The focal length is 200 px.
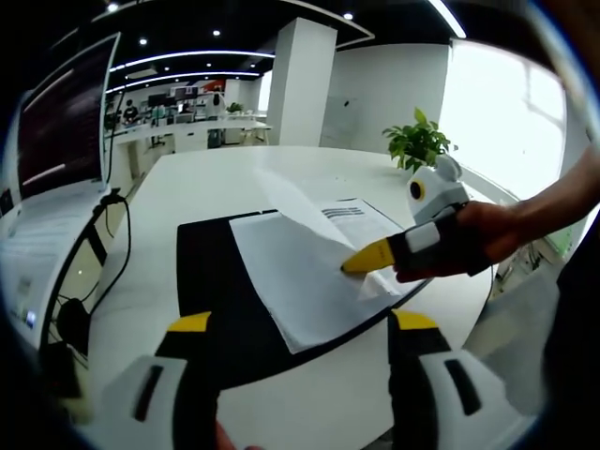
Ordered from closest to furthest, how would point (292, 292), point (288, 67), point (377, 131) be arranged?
point (292, 292)
point (288, 67)
point (377, 131)

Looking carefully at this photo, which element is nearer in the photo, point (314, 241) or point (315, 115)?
point (314, 241)

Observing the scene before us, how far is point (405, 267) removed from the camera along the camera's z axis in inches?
6.82

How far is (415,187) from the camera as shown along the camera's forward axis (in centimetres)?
21.1

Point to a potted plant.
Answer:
(416,142)

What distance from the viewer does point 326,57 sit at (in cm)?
218.2

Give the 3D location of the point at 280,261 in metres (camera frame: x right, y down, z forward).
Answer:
(-0.034, 0.057, 0.309)

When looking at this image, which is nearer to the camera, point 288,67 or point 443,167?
point 443,167

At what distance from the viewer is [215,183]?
21.40 inches

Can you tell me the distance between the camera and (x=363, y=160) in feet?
3.579

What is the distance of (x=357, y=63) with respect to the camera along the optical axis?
2.499m

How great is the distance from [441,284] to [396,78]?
3119 millimetres

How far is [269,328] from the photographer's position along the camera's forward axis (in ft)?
0.690

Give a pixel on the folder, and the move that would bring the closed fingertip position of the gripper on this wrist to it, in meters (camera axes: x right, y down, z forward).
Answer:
[211, 280], offset (-0.134, 0.022, 0.140)

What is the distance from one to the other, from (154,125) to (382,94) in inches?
214.27

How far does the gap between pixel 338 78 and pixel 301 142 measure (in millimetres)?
1635

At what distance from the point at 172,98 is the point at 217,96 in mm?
1747

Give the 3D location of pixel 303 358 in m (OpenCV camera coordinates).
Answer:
(0.001, 0.148, 0.183)

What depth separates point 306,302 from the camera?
248 mm
